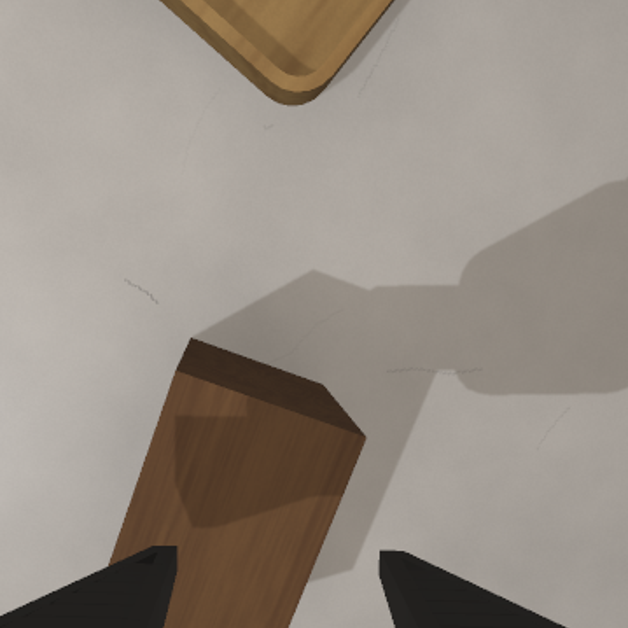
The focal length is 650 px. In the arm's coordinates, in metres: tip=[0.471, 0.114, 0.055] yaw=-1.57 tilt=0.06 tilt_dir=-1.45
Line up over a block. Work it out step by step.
Block: at (238, 499)
Where the gripper would land: (272, 531)
Gap right in the picture ≈ -0.008 m
Gap up in the picture ≈ 0.008 m
Picture right, in the arm's axes = (cos(yaw), sin(yaw)) = (cos(-1.57), sin(-1.57)) = (0.001, -1.000)
Picture up, in the arm's axes = (-sin(yaw), cos(yaw)) = (1.000, 0.001)
Move = gap right × picture right + gap up × picture up = -0.008 × (0.001, -1.000) + 0.008 × (1.000, 0.001) = (0.008, 0.008) m
Goal = tip + move = (0.471, 0.114) + (0.008, 0.008) = (0.479, 0.122) m
Distance to move = √(0.008² + 0.008²) = 0.011 m
Lined up to begin with (within 0.02 m)? 0.011 < 0.02, so yes
